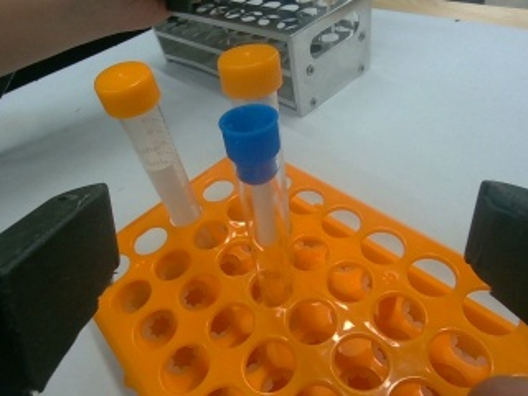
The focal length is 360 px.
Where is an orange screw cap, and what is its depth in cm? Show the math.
Location: (127, 93)
Edges: (101, 102), (152, 76)
Span in pixels = sqrt((152 - 101)^2 + (102 - 76)^2) = 57 px
True span ≈ 2.0 cm
Depth = focal length * true span / span in pixels = 360 * 2.0 / 57 = 12.6 cm
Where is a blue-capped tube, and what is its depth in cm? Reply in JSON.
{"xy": [249, 121], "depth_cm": 9.9}
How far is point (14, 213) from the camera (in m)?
0.300
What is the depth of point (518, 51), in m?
0.329
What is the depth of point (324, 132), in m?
0.297
